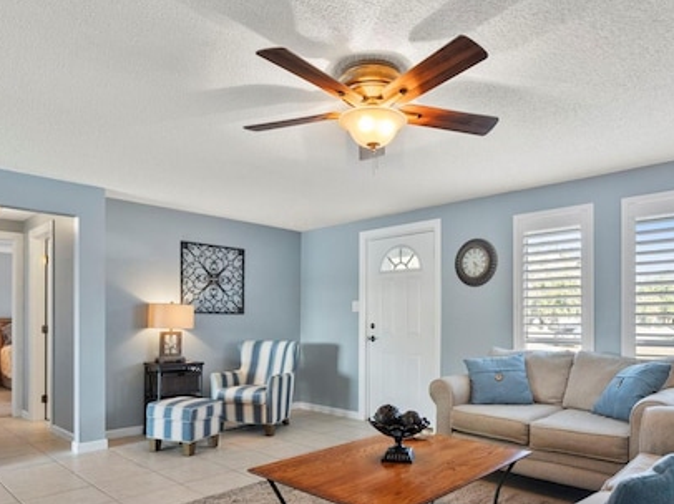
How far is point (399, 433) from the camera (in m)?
2.326
